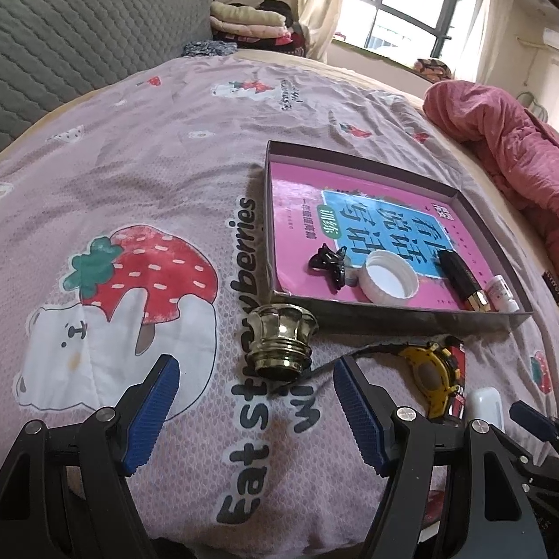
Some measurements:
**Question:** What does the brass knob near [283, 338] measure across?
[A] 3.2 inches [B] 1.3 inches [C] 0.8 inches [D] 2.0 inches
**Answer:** B

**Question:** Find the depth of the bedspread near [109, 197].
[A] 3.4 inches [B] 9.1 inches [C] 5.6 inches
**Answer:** B

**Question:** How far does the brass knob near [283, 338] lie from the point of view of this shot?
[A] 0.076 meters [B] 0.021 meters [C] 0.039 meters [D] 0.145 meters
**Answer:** D

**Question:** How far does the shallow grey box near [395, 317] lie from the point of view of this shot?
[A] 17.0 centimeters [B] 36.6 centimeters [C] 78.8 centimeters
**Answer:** A

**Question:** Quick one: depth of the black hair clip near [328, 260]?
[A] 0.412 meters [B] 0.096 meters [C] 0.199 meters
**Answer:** C

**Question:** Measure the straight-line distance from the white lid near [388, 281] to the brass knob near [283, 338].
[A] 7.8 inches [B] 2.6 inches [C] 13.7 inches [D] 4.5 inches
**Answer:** D

